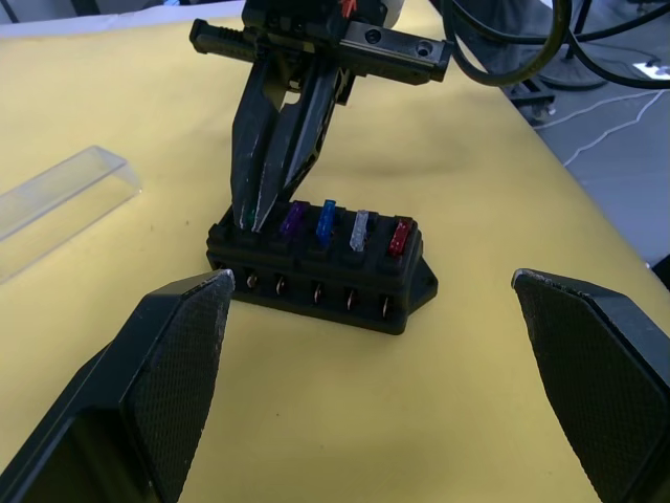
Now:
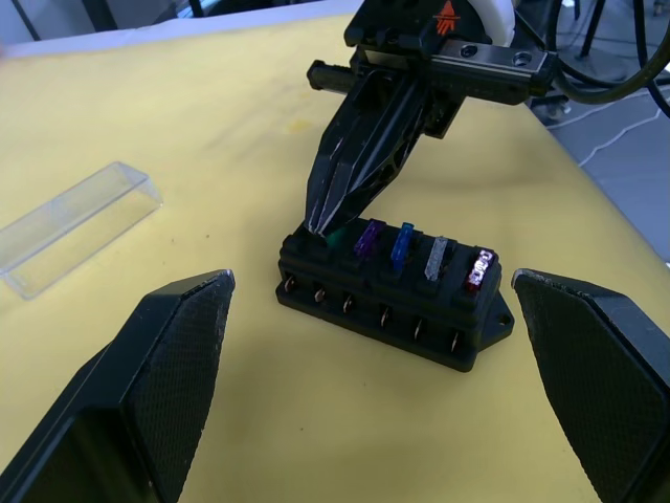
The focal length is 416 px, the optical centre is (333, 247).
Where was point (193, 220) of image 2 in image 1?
[172, 206]
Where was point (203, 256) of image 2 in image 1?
[182, 242]
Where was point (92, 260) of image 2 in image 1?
[67, 245]
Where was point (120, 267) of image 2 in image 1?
[96, 253]
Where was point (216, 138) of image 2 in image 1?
[198, 125]
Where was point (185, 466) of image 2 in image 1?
on the gripper
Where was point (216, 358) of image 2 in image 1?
on the gripper
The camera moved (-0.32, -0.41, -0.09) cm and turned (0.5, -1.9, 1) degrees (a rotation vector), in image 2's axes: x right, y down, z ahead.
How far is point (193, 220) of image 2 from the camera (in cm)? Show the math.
In image 1: (172, 206)
Lens distortion: small
Without the rotation = (172, 206) rotated by (-0.5, 1.9, -1) degrees = (187, 213)
Shift in y = 213 - 220 = -7 px, too small to triangulate
Estimated depth ≈ 24.6 cm
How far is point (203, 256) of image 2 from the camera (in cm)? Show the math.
In image 1: (182, 242)
Lens distortion: small
Without the rotation = (182, 242) rotated by (-0.5, 1.9, -1) degrees = (197, 248)
Shift in y = 248 - 256 = -8 px, too small to triangulate
Estimated depth ≈ 22.4 cm
